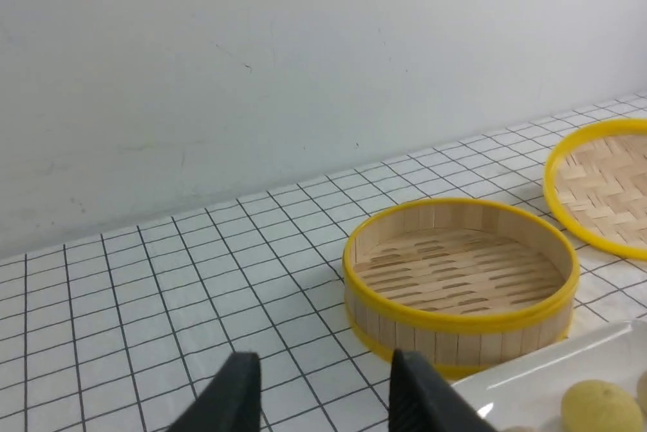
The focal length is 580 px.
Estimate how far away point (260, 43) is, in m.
0.785
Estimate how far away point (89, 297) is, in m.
0.692
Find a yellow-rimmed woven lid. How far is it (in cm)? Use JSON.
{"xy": [629, 166], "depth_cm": 74.9}
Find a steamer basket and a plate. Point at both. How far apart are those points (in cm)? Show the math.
Steamer basket: at (460, 265), depth ≈ 62.5 cm
Plate: at (514, 392), depth ≈ 49.3 cm
Gap across the image ≈ 10.2 cm
Depth gap = 62.5 - 49.3 = 13.2 cm
Total distance = √(gap across the image² + depth gap²) = √(10.2² + 13.2²) = 16.7 cm
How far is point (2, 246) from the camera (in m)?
0.765
